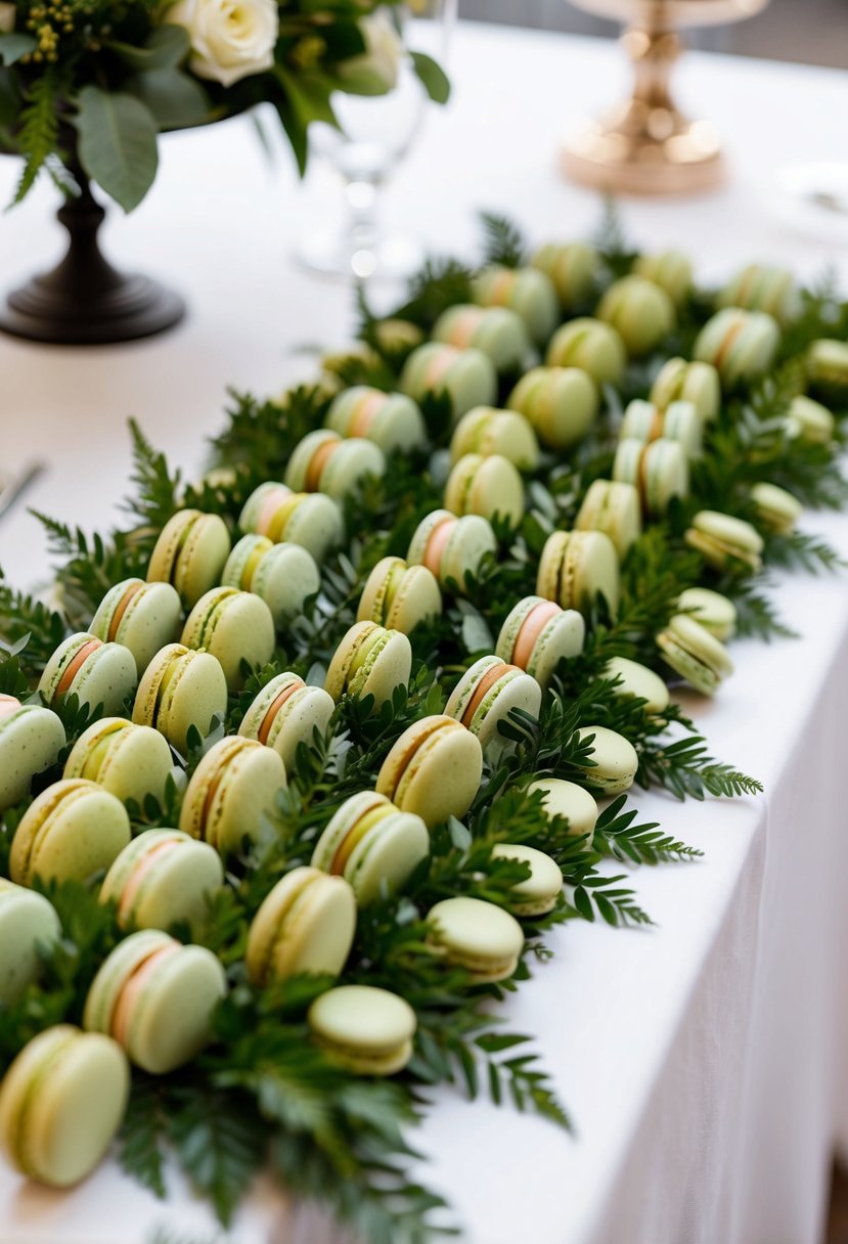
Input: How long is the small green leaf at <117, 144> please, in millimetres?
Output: 63 millimetres
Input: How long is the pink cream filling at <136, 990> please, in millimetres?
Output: 35 millimetres
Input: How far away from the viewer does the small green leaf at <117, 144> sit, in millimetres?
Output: 1107 millimetres
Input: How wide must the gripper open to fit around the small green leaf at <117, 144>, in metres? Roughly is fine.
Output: 0.04 metres
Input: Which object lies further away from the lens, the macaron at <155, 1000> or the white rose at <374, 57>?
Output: the white rose
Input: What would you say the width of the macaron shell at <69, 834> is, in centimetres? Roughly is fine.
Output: 4 centimetres
